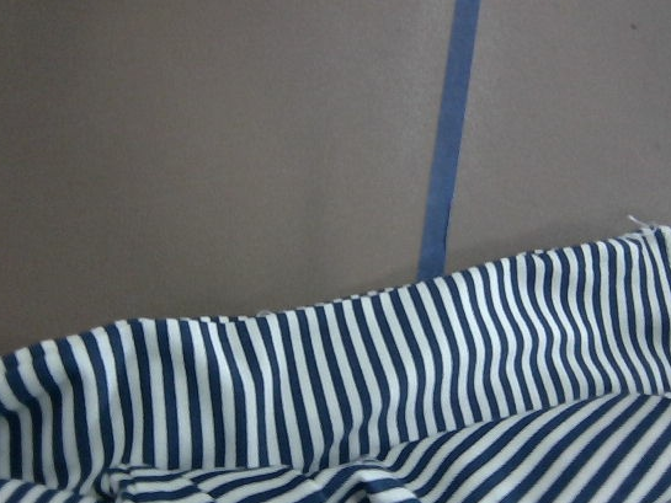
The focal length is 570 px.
Of the spot at pixel <433, 287> and the spot at pixel <589, 158>, the one nearer the lens is the spot at pixel <433, 287>.
The z-distance from the camera to the spot at pixel <313, 351> is 181 mm.
The straight-line distance between the spot at pixel <645, 283> and the spot at pixel <660, 303> is 9 mm.
Measured point to point, the spot at pixel <622, 172> and the spot at pixel <581, 107> are 31 mm apart.
Seen from the camera, the spot at pixel <581, 107> lies at a depth of 231 mm.
The spot at pixel <622, 172> lies at roughly 232 mm from the camera.
Seen from the camera, the spot at pixel <645, 283> lies at a depth of 214 mm.
